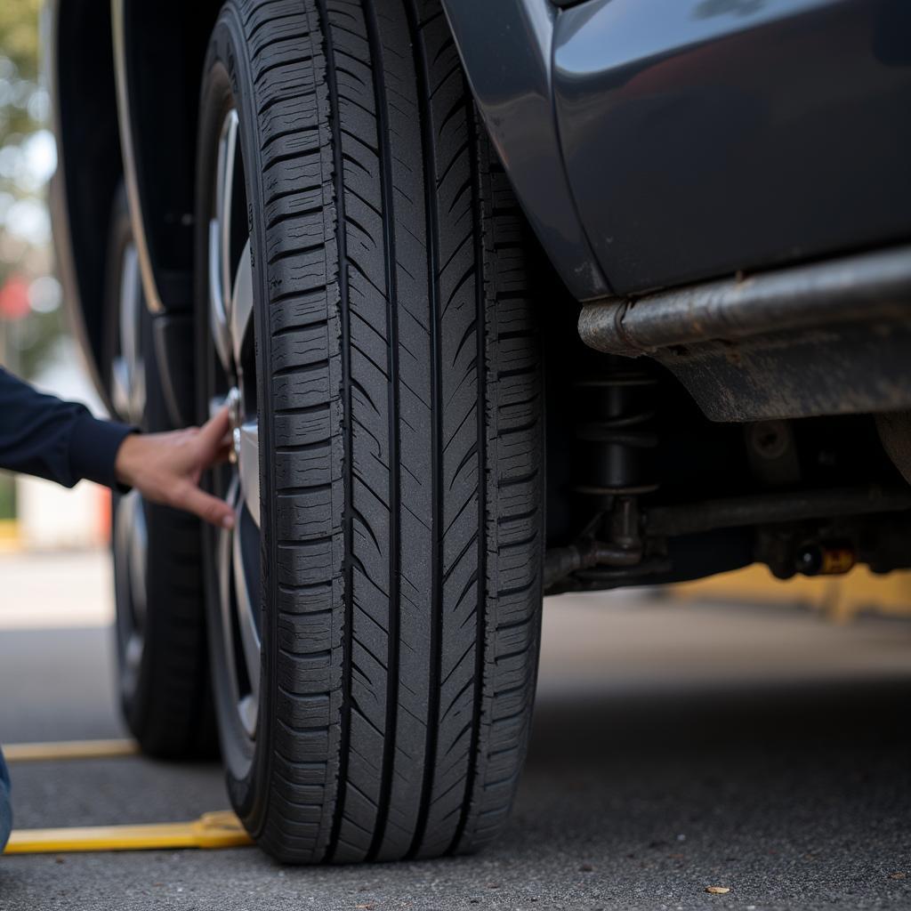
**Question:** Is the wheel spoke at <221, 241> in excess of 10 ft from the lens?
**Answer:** No

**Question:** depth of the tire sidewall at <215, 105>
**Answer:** Approximately 5.6 ft

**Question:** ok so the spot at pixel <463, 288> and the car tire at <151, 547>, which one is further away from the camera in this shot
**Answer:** The car tire at <151, 547>

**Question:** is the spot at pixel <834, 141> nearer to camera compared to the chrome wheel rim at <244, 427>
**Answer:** Yes

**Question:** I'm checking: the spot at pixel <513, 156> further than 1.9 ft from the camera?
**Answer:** Yes

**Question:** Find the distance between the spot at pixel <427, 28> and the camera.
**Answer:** Approximately 5.1 ft

